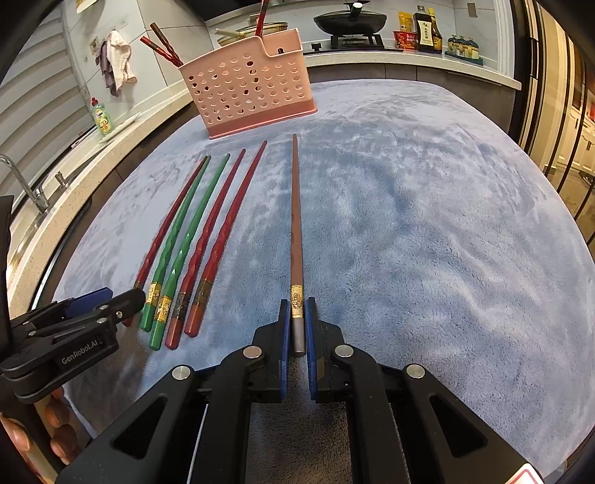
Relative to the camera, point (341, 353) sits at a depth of 8 cm.
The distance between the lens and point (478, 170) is 16 cm.
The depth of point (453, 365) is 8 cm.
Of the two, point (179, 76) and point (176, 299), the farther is point (179, 76).
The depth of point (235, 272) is 15 cm.
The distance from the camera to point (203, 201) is 21 cm.
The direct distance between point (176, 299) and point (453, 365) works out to 17 cm.
